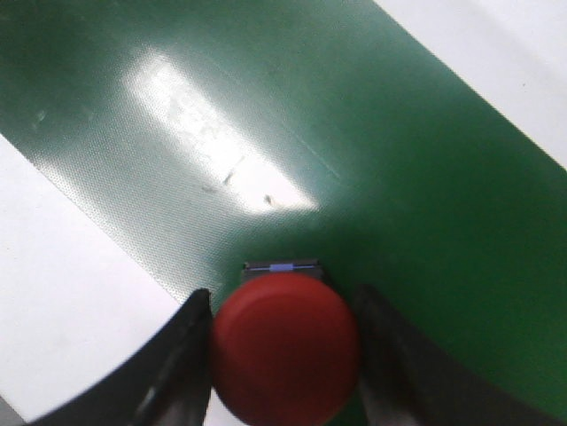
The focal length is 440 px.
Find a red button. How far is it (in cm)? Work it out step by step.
Location: (286, 350)
Edge pixels: (211, 349), (359, 349)
Size in the image = 359 - 211 = 148 px
Real size ≈ 3.4 cm
Depth = focal length × real size / size in the image = 440 × 3.4 / 148 = 10.1 cm
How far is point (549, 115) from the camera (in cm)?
25.2
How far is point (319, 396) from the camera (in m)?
0.10
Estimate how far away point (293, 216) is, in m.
0.18
